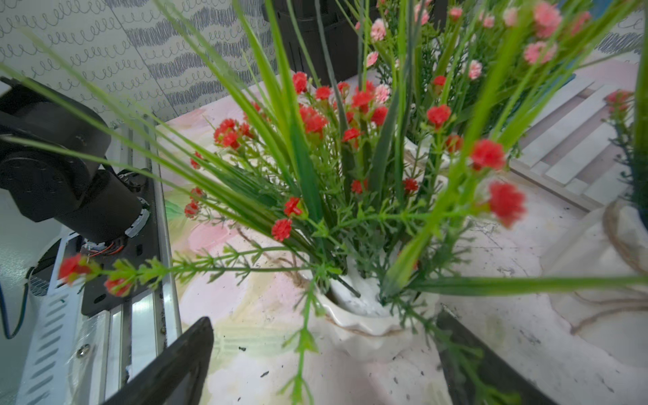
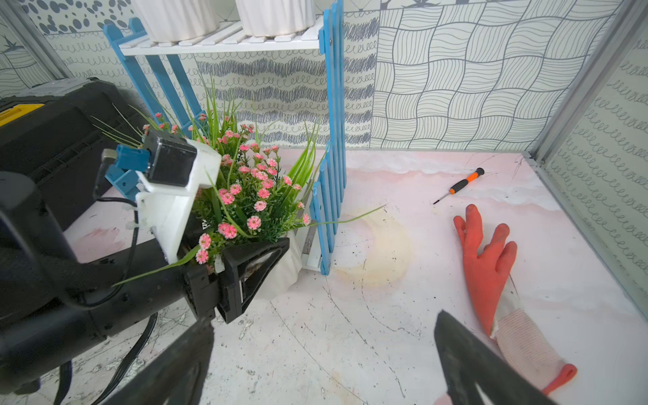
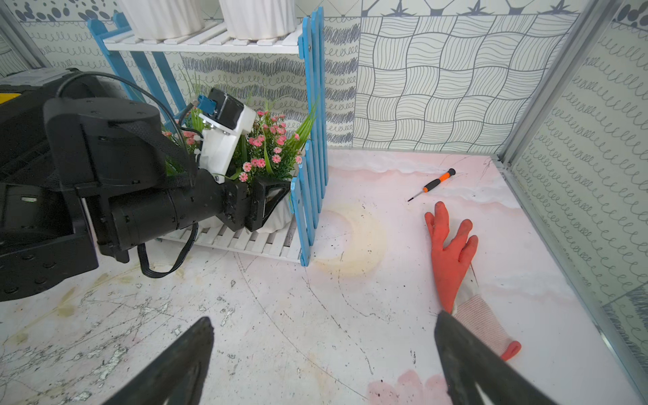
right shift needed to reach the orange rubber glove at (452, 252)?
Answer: Yes.
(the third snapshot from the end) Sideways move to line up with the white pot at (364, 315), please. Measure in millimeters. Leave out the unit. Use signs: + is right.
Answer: 23
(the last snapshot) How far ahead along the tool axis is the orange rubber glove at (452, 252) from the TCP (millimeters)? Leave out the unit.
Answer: 220
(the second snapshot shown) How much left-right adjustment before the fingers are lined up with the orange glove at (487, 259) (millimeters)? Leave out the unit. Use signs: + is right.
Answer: 234
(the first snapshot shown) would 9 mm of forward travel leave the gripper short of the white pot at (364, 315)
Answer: Yes.
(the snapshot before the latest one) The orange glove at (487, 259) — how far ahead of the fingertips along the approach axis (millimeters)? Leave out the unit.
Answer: 192
